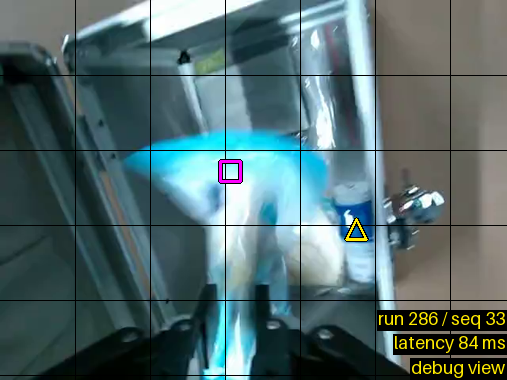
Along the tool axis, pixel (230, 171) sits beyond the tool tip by 0.7 centimeters.
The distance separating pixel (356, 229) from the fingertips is 11.8 centimeters.
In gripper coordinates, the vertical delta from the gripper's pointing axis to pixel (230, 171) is 6.4 centimeters up.
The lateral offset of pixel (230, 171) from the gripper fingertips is 0.3 centimeters to the left.
